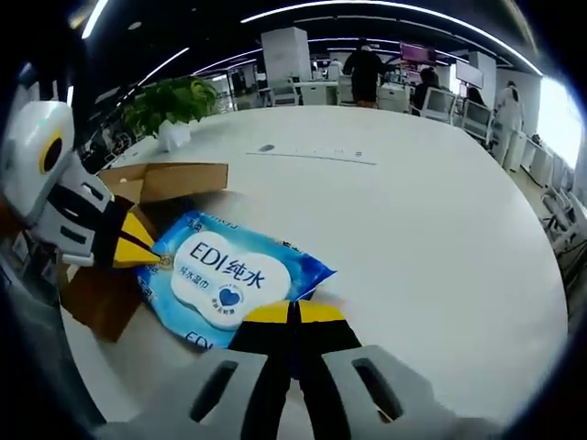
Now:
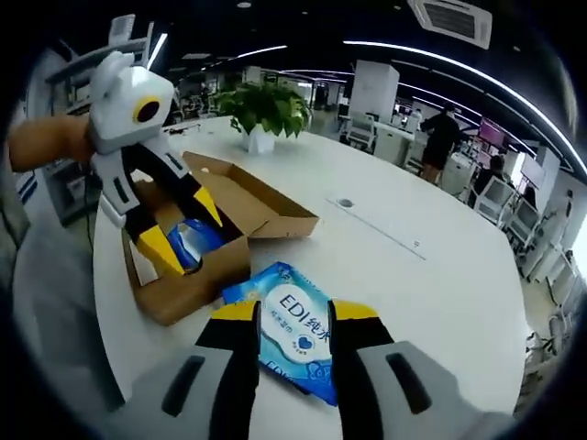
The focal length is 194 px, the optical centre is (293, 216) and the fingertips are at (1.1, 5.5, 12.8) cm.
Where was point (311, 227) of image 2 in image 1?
[225, 179]
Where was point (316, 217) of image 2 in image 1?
[224, 165]
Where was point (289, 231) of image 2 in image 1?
[195, 187]
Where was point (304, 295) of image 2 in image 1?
[220, 238]
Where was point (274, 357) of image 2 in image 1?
[194, 325]
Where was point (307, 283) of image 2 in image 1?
[220, 224]
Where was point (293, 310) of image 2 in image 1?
[206, 258]
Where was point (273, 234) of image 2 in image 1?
[172, 193]
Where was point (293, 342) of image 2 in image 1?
[213, 299]
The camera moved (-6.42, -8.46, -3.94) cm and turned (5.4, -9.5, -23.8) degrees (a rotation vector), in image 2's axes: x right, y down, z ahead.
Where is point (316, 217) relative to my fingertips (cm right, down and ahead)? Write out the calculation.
Match in image 1: (224, 165)
Lens distortion: too large to triangulate
Depth by eye ≈ 33.6 cm
Right of the camera = (x - centre x) · depth / focal length = (316 - 293) · 33.6 / 194 = 4.0 cm
Down from the camera = (y - centre y) · depth / focal length = (217 - 216) · 33.6 / 194 = 0.2 cm
Offset = (right, down, depth) - fingertips = (4.0, 0.2, 33.6) - (1.1, 5.5, 12.8) = (2.9, -5.3, 20.8) cm
Would the fingertips close on that exact spot? no
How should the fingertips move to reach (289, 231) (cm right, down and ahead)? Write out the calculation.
Match in image 1: (195, 187)
Lens distortion: too large to triangulate
Depth by eye ≈ 29.0 cm
Right of the camera = (x - centre x) · depth / focal length = (289 - 293) · 29.0 / 194 = -0.6 cm
Down from the camera = (y - centre y) · depth / focal length = (231 - 216) · 29.0 / 194 = 2.2 cm
Offset = (right, down, depth) - fingertips = (-0.6, 2.2, 29.0) - (1.1, 5.5, 12.8) = (-1.7, -3.3, 16.2) cm
Would the fingertips close on that exact spot? no
